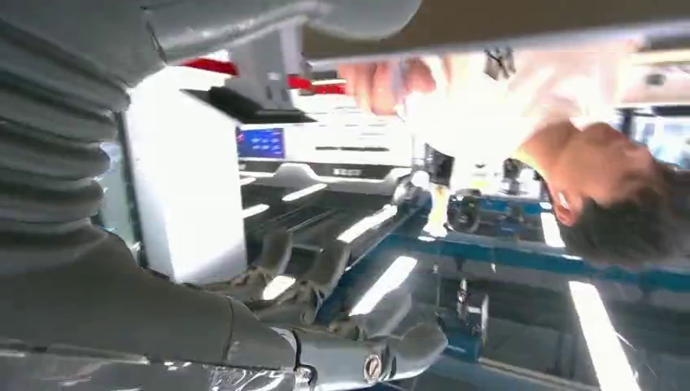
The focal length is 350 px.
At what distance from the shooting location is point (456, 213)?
163.9 centimetres
